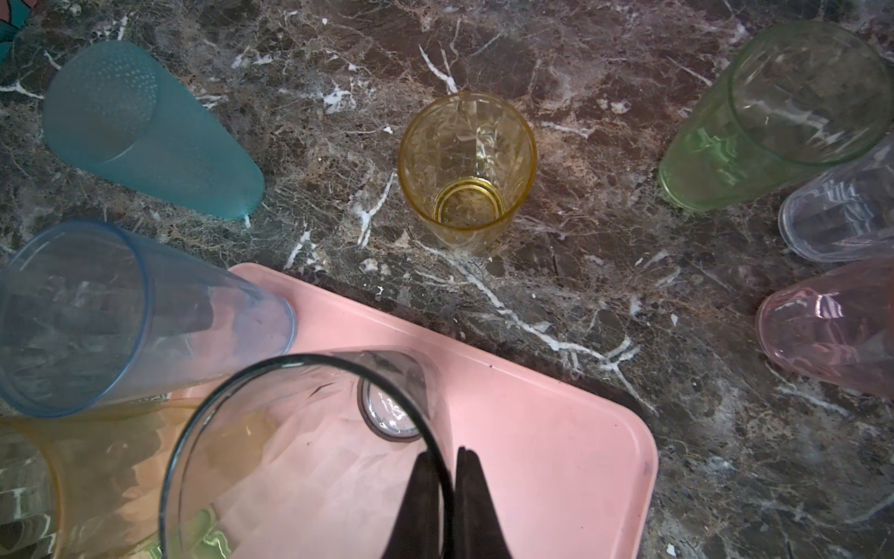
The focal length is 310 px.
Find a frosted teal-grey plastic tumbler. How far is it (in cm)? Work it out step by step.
Location: (178, 166)
Edge pixels: (136, 189), (180, 82)
Apparent size = √((180 − 136)² + (189 − 82)²) = 116 px
Physical size ≈ 7.2 cm
Distance = focal length × physical size ÷ apparent size = 310 × 7.2 ÷ 116 = 19.2 cm
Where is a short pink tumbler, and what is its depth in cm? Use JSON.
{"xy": [808, 329], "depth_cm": 19.8}
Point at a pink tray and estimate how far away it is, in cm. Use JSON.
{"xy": [566, 451], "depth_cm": 24.1}
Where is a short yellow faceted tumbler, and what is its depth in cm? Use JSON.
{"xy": [463, 179], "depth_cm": 27.8}
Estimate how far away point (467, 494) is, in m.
0.071
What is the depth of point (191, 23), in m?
0.337
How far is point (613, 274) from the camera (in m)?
0.259
